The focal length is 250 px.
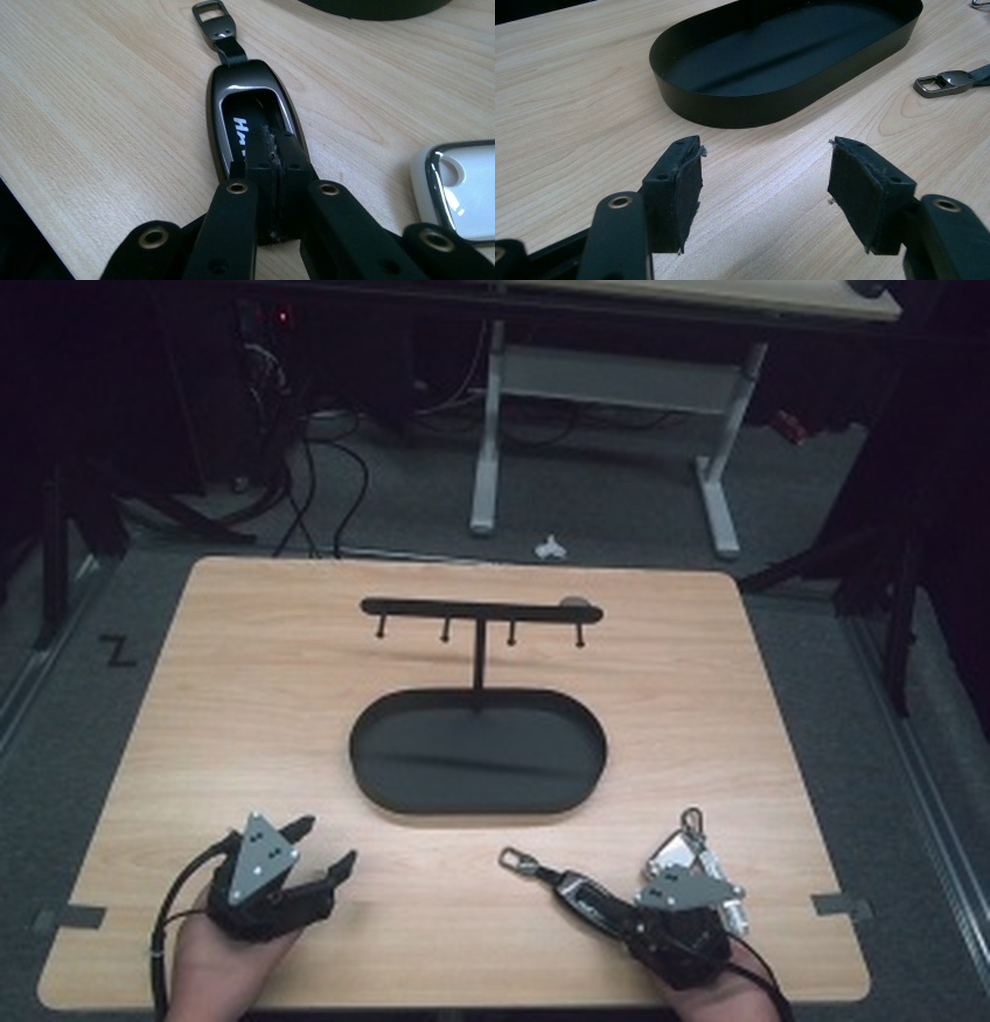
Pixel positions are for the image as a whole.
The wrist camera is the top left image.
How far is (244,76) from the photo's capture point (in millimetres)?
120

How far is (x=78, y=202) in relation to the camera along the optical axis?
0.368 feet

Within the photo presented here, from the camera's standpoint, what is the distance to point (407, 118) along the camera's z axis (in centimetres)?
13.0

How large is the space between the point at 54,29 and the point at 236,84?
0.455 feet

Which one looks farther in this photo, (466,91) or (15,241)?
(466,91)

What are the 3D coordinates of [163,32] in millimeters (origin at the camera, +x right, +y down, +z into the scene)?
(-54, -69, 161)

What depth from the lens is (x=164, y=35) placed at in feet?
0.53

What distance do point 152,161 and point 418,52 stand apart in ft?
0.53

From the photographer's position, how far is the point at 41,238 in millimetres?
109

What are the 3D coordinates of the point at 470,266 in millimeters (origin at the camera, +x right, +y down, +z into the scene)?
(43, 25, 49)

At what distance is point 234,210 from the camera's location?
62 millimetres

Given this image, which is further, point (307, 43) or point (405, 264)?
point (307, 43)

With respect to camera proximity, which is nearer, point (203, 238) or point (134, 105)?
point (203, 238)

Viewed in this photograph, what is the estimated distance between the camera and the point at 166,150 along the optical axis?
0.405 ft

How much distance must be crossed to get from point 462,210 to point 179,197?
0.11m

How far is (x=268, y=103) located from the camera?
0.384 feet

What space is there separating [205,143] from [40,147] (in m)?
0.08
